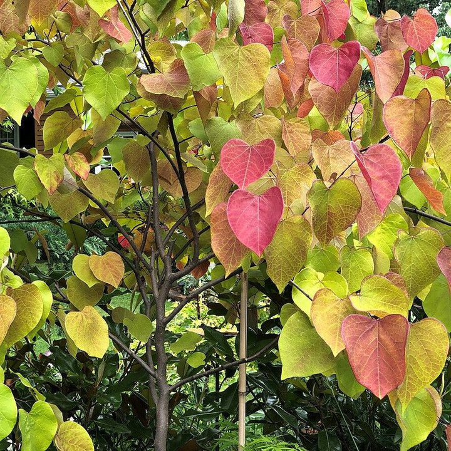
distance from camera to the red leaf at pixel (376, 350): 112 centimetres
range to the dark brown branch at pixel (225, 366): 158 centimetres
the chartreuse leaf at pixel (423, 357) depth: 115 centimetres
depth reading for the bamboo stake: 162 centimetres
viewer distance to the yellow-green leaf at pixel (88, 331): 141 centimetres
